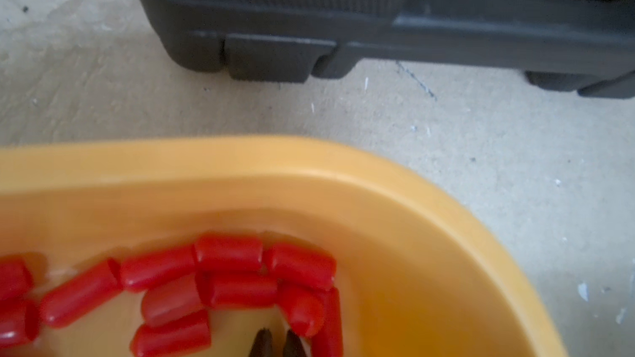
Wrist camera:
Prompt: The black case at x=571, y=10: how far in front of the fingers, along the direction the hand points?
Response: Approx. 1.7 inches.

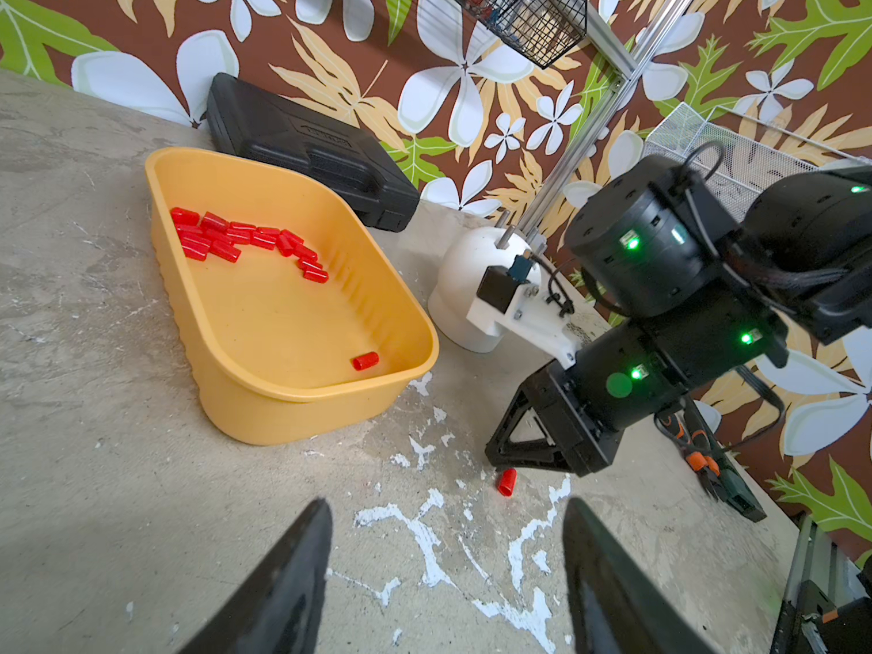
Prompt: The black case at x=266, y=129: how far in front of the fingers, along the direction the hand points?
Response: Approx. 15.3 inches.

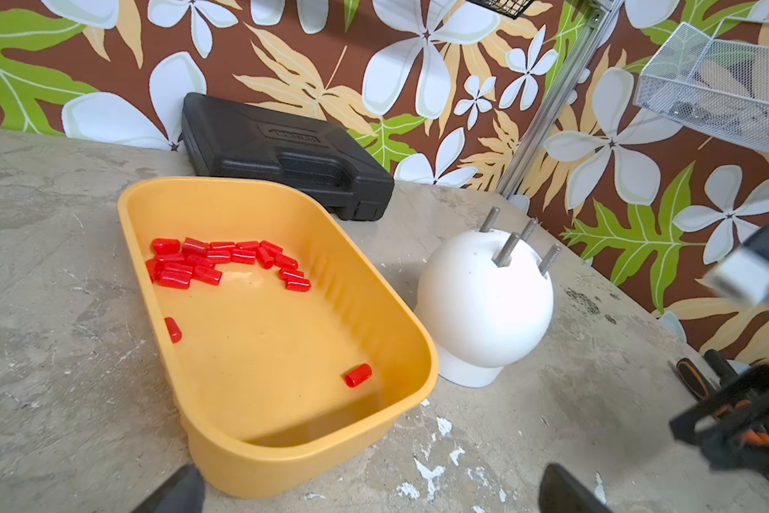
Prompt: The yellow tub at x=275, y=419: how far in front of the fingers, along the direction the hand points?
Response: Approx. 4.5 inches.

